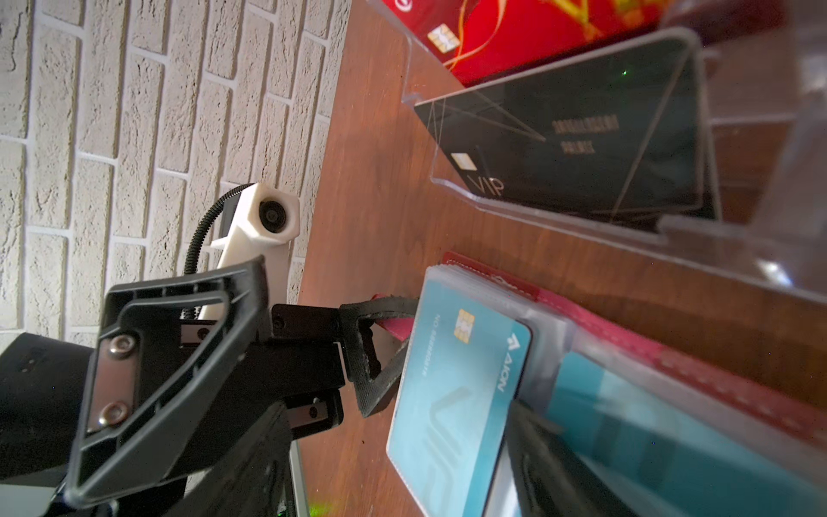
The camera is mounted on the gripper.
Picture the camera frozen in place: which way must the black VIP card near 578,137 move to reach the horizontal centre of the image? -> left
quick depth q: does the teal credit card near 469,343 need to go farther from the cam or closer to the cam to get to the black VIP card near 578,137? -> closer
In the picture, does the teal credit card near 469,343 sit to the left or to the right of the jaws of the gripper? -> right
If the robot picked up the teal credit card near 469,343 and carried it over to the black VIP card near 578,137, would it move up or down in the image? -> up
